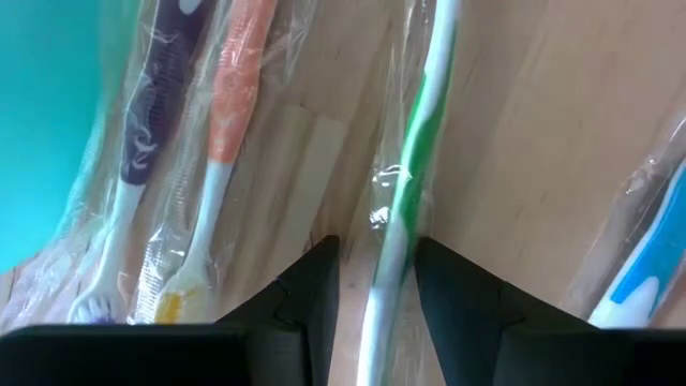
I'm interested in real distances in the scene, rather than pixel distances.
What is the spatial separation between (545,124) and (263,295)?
0.310 ft

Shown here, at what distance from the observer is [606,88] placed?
104 mm

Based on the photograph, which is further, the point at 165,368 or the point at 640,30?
the point at 640,30

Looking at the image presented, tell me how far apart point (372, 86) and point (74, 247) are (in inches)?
4.01

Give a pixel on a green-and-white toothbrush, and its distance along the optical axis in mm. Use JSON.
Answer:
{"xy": [419, 139], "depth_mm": 100}

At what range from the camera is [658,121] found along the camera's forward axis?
0.105 m

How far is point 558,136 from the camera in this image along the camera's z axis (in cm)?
10.5

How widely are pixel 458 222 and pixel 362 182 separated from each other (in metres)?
0.032

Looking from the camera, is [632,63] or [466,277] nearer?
[466,277]

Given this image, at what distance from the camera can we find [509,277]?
112 mm

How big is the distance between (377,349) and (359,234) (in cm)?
3.7

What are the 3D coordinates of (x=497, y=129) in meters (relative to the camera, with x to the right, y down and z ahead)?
(0.046, -0.020, 0.104)

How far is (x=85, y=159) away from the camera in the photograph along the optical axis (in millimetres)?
100

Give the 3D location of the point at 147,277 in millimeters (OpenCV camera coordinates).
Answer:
(-60, 25, 105)

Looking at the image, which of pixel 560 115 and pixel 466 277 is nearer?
pixel 466 277

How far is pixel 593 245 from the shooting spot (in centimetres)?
11.1

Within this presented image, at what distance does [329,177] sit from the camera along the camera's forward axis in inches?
4.09

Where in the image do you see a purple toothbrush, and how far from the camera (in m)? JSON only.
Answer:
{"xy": [146, 129], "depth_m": 0.097}

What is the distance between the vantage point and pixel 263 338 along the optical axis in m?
0.038
